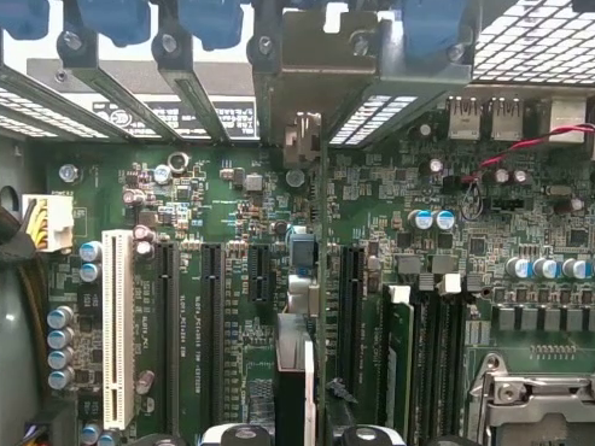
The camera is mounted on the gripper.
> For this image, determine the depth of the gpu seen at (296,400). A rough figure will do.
13 cm
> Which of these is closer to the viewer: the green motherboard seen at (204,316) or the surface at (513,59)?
the surface at (513,59)
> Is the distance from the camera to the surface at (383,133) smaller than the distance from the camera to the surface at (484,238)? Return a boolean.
true
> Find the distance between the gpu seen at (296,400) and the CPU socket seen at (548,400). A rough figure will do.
15 cm
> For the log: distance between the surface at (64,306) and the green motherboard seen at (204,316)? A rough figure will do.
6 cm
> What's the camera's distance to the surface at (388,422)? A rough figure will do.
21 cm
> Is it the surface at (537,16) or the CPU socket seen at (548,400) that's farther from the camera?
the CPU socket seen at (548,400)
